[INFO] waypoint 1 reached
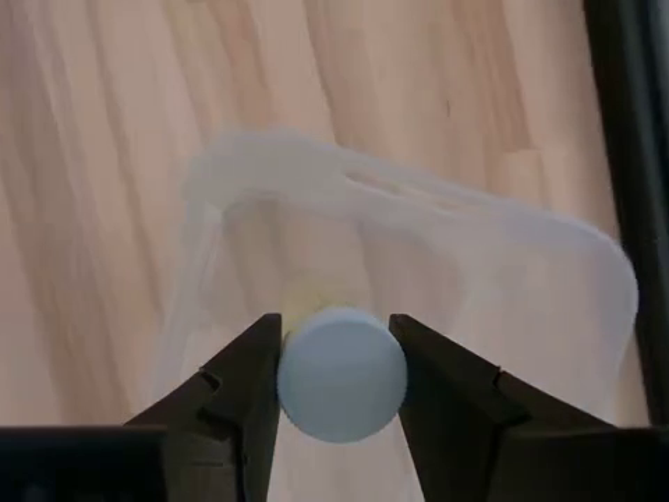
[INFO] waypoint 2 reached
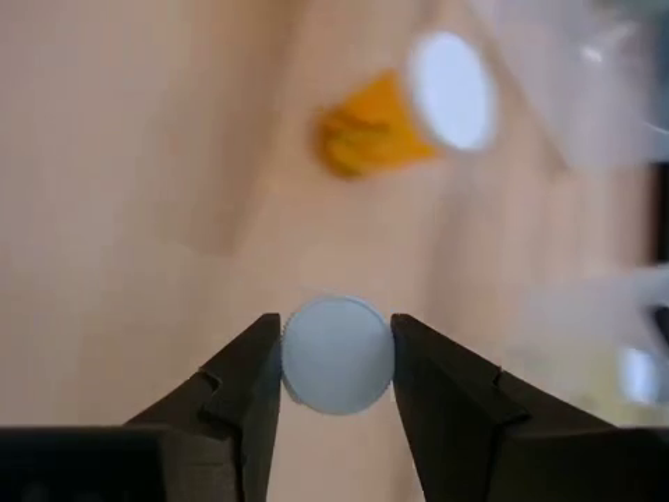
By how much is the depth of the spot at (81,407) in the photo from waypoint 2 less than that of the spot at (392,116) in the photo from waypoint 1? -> 6.7 cm
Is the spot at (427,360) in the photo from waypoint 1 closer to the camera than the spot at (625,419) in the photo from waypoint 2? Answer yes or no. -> yes
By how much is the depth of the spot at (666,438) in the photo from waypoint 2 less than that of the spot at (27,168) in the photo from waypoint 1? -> 14.2 cm
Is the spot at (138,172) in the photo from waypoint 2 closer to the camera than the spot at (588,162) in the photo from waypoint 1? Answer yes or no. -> yes
